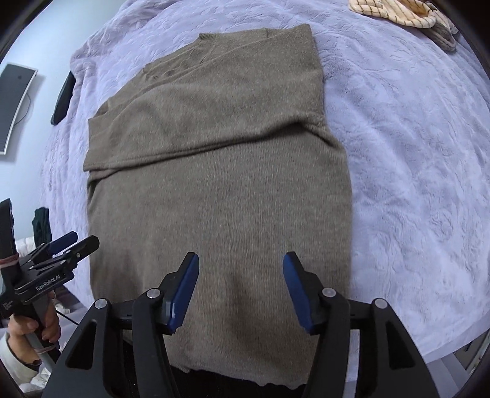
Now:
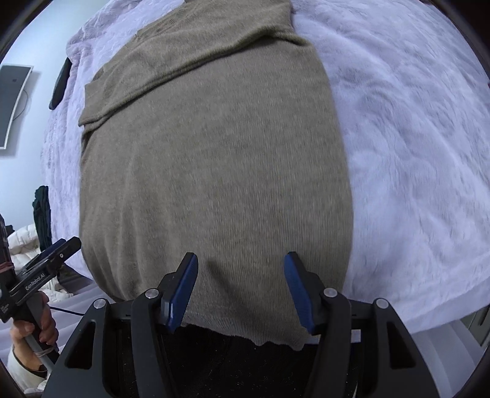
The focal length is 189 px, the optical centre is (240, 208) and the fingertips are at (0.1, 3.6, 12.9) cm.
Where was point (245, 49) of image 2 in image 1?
[272, 137]
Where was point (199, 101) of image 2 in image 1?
[221, 200]
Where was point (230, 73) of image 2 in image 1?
[255, 172]
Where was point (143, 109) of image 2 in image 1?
[157, 181]
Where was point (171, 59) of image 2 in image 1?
[186, 129]
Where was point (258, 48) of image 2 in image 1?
[285, 138]
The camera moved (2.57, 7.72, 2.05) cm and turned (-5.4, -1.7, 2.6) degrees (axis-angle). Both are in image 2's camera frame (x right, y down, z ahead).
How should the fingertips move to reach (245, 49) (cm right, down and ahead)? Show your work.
In image 1: (272, 137)
Lens distortion: too large to triangulate
Depth by eye: about 14.0 cm
Right of the camera: about 0.5 cm
Down from the camera: about -16.1 cm
From the fingertips = (right, down, depth) - fingertips = (0.5, -16.1, 14.0) - (0.1, 3.6, 12.9) = (0.4, -19.7, 1.1) cm
If I closed now, would that point be between the fingertips? no
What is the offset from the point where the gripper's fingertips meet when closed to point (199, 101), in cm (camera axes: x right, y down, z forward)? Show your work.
In image 1: (221, 200)
Lens distortion: too large to triangulate
Depth by eye: about 15.5 cm
Right of the camera: about -3.9 cm
Down from the camera: about -10.1 cm
From the fingertips = (right, down, depth) - fingertips = (-3.9, -10.1, 15.5) - (0.1, 3.6, 12.9) = (-4.0, -13.7, 2.6) cm
If I closed now, would that point be between the fingertips? no
